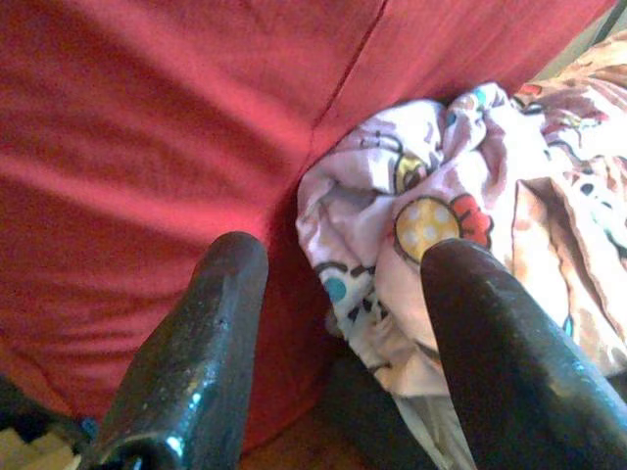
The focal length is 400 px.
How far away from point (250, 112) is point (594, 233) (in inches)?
12.38

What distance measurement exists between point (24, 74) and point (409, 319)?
1.021 ft

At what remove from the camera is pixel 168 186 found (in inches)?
9.42

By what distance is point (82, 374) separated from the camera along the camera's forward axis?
1.148ft

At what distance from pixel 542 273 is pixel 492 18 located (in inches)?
9.83

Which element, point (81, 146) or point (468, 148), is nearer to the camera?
point (81, 146)

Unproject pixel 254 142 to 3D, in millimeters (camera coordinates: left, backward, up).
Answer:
(40, -268, 63)

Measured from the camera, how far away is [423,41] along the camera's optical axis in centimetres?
32.2

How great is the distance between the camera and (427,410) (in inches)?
16.93

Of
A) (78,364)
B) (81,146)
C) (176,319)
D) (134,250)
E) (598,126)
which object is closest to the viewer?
(176,319)

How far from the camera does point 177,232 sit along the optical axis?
0.908ft

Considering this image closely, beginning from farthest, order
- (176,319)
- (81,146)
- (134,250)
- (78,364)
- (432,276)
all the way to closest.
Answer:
(78,364), (134,250), (81,146), (432,276), (176,319)

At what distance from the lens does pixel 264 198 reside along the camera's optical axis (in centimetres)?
35.3

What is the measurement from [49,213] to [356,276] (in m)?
0.26

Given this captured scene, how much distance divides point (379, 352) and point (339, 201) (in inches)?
6.30

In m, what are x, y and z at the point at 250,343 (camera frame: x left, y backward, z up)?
(0.012, -0.077, -0.021)

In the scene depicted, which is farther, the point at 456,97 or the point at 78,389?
the point at 456,97

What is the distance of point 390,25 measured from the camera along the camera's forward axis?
26.0 centimetres

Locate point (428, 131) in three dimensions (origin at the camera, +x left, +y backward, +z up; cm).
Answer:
(-13.1, -43.6, 11.6)

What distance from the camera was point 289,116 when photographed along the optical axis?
277 millimetres

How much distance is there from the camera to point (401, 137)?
0.41 metres

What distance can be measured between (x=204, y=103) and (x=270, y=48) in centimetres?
4.6

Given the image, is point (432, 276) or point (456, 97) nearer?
point (432, 276)
